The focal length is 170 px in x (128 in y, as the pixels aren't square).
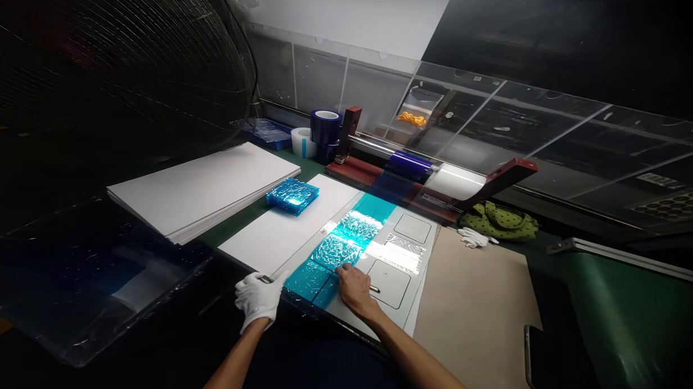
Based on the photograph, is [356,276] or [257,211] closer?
[356,276]

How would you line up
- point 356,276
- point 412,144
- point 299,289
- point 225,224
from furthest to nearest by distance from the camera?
point 412,144 > point 225,224 > point 299,289 > point 356,276

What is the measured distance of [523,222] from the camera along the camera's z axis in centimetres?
67.3

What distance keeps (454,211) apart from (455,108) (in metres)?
0.454

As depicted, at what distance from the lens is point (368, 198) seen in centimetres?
68.6

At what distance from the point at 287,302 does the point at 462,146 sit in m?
0.799

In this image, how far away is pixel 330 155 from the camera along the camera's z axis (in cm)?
77.4

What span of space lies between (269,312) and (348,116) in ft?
2.249

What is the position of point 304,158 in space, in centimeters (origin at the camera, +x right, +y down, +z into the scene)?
(-20.0, -22.6, 82.2)

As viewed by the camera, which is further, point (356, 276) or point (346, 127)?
point (346, 127)

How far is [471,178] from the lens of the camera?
0.544m

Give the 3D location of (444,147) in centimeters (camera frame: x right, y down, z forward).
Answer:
(35.0, -22.4, 63.4)

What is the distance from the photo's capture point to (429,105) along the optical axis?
1.708ft

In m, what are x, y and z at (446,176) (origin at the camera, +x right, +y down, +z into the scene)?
(0.309, -0.072, 0.548)

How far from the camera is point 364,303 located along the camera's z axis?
33.6 cm

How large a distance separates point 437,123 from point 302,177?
1.809ft

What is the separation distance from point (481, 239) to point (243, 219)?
828 millimetres

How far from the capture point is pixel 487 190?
21.14 inches

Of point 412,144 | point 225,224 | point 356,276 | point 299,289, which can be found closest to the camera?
point 356,276

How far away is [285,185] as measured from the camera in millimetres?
602

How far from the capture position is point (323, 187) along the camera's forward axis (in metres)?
0.696

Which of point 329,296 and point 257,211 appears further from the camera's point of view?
point 257,211

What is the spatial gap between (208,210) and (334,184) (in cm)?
56.3
